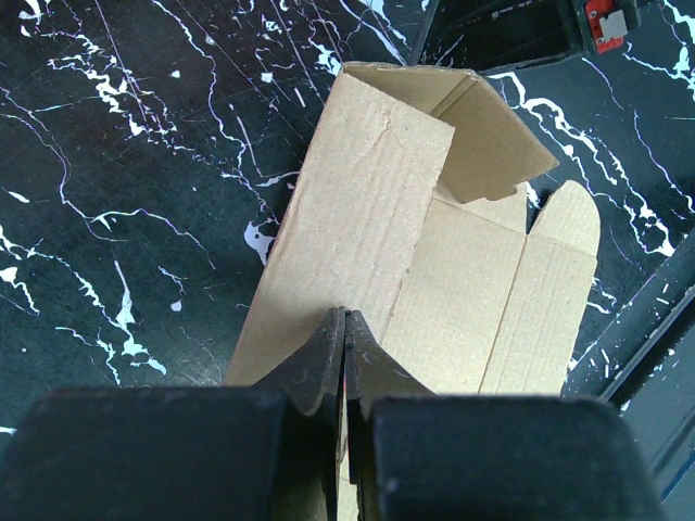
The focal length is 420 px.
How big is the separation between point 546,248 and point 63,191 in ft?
0.906

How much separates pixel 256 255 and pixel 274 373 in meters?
0.153

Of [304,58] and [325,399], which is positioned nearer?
[325,399]

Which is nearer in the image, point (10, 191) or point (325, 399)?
point (325, 399)

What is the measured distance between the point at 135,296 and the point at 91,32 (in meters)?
0.142

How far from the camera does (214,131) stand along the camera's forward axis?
0.760 ft

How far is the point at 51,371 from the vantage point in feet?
0.702

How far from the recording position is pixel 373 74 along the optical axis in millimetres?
156

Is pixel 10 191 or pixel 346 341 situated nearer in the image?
pixel 346 341

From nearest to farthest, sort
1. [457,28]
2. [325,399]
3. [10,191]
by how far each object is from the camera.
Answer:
[325,399] → [457,28] → [10,191]

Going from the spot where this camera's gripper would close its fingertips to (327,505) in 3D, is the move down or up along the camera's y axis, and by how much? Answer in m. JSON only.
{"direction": "down", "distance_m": 0.024}

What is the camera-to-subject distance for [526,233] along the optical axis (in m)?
0.261

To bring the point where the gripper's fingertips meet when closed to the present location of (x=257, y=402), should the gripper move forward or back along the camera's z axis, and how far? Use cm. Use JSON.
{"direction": "back", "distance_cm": 11.6}

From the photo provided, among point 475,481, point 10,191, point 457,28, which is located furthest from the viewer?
point 10,191

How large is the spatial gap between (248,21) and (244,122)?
0.058m

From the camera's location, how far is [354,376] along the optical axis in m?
0.086

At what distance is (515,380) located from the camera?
25.6cm

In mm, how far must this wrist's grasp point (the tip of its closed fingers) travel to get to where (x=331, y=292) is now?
10

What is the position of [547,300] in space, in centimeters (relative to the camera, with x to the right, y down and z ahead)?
(12.3, 2.2, 26.1)

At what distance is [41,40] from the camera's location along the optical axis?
21.7 cm

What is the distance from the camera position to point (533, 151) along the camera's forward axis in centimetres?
17.2

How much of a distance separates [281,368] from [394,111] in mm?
106

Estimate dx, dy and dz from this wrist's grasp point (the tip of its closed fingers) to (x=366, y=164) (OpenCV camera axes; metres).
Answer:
(0.008, -0.055, 0.003)

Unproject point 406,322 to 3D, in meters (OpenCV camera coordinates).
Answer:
(0.033, 0.034, 0.245)

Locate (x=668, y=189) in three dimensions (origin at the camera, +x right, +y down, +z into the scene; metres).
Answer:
(0.217, -0.051, 0.284)

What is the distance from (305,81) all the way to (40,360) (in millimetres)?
205

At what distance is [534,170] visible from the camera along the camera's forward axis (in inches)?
7.07
